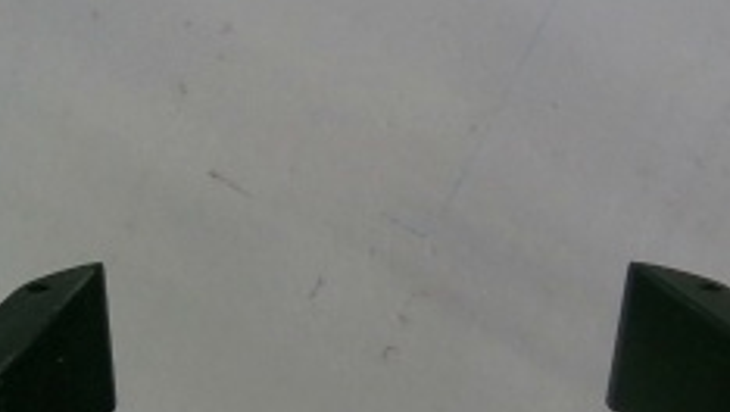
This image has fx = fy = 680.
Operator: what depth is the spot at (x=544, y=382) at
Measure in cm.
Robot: about 18.8 centimeters
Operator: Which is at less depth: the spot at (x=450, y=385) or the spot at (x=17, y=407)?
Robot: the spot at (x=17, y=407)
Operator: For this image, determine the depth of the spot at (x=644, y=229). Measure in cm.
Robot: about 18.8 centimeters
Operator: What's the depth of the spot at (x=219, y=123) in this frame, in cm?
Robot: about 19.9 centimeters
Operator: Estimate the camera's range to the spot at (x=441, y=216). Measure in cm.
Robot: about 19.2 centimeters
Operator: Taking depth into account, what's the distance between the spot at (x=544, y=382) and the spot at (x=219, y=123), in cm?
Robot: about 11.8 centimeters
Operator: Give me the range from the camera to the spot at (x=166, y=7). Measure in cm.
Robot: about 20.2 centimeters
